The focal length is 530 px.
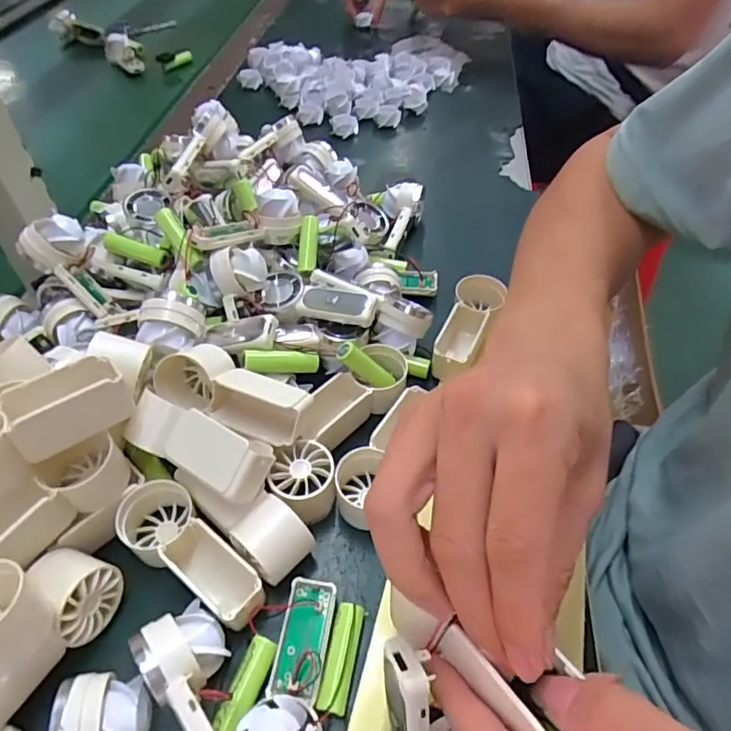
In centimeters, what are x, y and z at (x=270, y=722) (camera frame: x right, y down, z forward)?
(-4.1, 15.6, 23.1)

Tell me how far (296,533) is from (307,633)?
0.167ft

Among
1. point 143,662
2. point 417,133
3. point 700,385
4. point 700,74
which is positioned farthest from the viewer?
point 417,133

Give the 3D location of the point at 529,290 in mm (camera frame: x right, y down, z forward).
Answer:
(87, -40, 279)

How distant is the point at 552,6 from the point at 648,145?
0.706 metres

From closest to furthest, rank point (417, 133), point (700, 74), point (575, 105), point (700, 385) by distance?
point (700, 74) → point (700, 385) → point (417, 133) → point (575, 105)

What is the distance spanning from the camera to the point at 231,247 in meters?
0.380

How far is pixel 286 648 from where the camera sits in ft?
0.893

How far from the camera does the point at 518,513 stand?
0.555 ft

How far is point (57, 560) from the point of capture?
0.272m

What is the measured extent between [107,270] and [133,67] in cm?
53.2

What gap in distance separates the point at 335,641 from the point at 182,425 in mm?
143

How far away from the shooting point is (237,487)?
281 mm

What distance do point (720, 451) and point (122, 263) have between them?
434mm

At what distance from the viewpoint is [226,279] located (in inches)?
14.68

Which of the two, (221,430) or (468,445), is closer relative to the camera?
(468,445)

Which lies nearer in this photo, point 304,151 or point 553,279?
point 553,279

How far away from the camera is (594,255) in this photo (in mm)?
285

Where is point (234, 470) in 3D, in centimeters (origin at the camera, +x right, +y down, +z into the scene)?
(-6.9, 5.6, 28.1)

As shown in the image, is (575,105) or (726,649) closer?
(726,649)

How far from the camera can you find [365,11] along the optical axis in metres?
0.870

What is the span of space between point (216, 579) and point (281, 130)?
39.8 cm

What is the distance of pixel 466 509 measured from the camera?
0.179 meters
